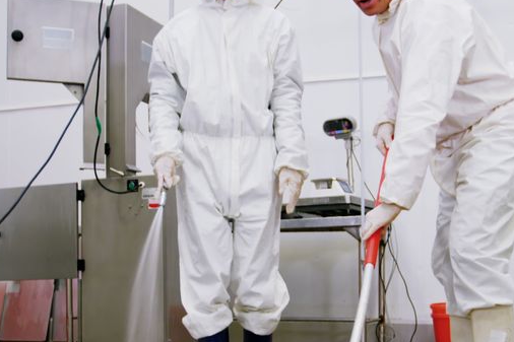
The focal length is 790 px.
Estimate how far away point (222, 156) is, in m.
2.983
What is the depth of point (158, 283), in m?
4.364
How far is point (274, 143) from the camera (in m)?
3.096
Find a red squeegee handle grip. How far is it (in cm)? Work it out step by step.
Pixel: (376, 234)
Opposite edges: (370, 265), (386, 149)
Span in the image = √((386 - 370)² + (265 - 149)²) = 117 px
Physical span ≈ 36.8 cm
Depth = focal length × physical span / span in the image = 790 × 36.8 / 117 = 248.5 cm
